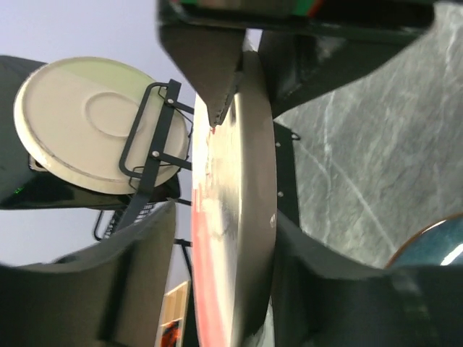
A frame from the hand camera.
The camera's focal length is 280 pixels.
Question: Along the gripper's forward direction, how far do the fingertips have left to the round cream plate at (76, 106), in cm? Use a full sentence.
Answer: Looking down the gripper's axis, the fingertips are behind the round cream plate at (76, 106) by 19.4 centimetres.

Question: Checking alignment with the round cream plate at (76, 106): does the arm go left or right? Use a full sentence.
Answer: The round cream plate at (76, 106) is positioned to the gripper's left.

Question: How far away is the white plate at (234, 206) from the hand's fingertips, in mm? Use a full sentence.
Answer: From the end effector fingertips to the white plate at (234, 206) it is 51 millimetres.

